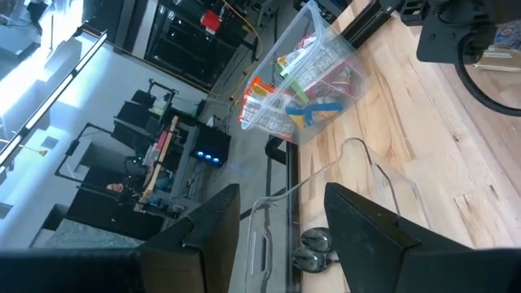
1. The black spoon at column 312, row 261 vs. the container at column 308, row 82 — which is nearer the gripper?
The black spoon
